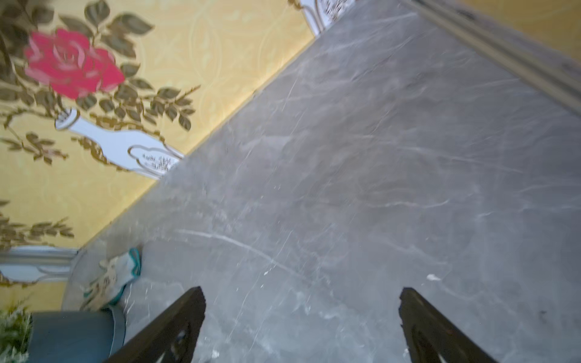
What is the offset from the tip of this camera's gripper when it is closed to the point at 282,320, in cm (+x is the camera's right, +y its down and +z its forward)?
(-1.9, 11.9, 17.3)

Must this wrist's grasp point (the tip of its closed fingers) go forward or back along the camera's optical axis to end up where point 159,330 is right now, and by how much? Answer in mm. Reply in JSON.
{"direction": "back", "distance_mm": 27}

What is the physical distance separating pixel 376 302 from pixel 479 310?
89mm

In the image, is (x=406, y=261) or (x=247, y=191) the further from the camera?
(x=247, y=191)

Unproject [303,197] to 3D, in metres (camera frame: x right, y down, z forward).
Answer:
(0.011, 0.022, 0.317)

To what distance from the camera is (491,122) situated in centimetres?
22.9

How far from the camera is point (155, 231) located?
0.488 metres

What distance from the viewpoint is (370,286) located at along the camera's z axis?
0.764ft

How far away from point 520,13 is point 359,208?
301 mm

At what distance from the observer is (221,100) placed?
0.490m

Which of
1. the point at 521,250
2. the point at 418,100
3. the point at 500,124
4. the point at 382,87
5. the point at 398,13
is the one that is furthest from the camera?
the point at 398,13

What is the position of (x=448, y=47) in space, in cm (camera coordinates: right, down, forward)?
(21.1, -17.6, 28.5)

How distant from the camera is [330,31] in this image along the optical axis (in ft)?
1.395

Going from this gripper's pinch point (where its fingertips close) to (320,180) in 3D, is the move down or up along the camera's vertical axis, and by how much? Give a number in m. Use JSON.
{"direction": "up", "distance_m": 0.053}

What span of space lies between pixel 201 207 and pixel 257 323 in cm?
25.3

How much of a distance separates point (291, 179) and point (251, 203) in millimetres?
88

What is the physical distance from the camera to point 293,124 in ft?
1.261

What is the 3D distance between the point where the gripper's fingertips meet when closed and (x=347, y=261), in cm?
17.6

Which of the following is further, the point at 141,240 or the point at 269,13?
the point at 141,240

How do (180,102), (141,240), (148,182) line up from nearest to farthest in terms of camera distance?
(180,102)
(141,240)
(148,182)

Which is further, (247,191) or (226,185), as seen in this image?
(226,185)

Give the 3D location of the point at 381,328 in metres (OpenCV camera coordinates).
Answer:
(0.089, 0.144, 0.215)

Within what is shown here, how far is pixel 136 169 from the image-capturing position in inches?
21.99

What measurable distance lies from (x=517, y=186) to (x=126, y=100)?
635mm

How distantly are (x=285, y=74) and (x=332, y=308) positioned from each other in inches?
16.64

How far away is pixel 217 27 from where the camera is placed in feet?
1.244

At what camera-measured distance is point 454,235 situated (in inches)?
8.32
